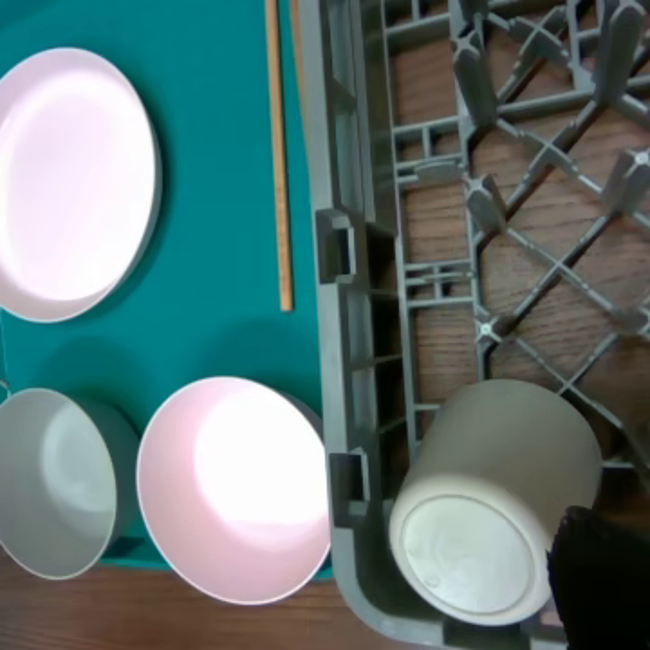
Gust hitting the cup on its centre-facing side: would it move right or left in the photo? Right
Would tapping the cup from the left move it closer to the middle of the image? No
